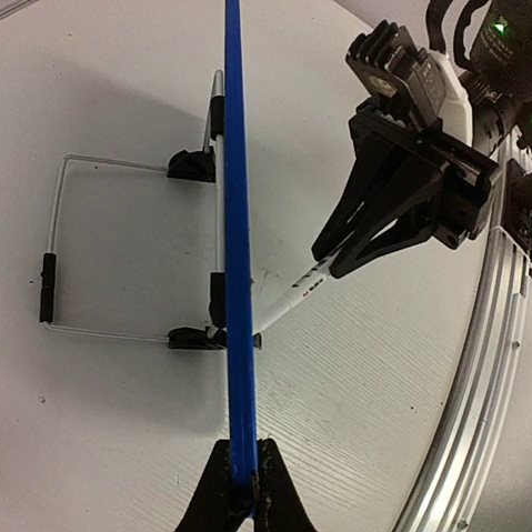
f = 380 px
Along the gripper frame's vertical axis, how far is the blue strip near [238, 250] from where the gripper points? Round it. Up 0.05 m.
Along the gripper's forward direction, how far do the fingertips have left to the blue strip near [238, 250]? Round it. Around 0.02 m.
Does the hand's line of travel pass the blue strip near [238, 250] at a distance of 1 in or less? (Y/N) N.
